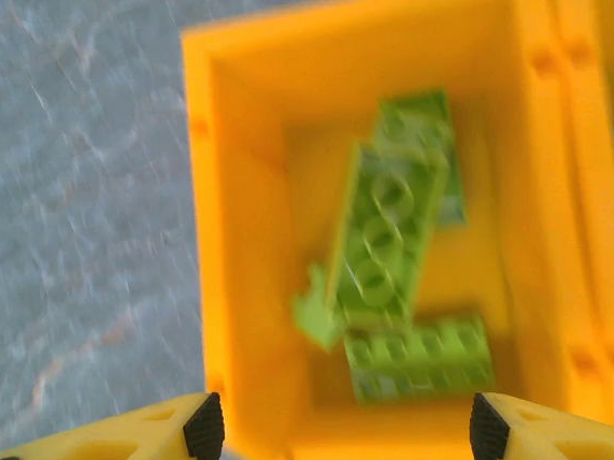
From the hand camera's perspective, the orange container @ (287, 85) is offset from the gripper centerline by 0.060 m up.
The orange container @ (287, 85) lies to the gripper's left.
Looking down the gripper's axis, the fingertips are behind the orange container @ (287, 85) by 0.111 m.
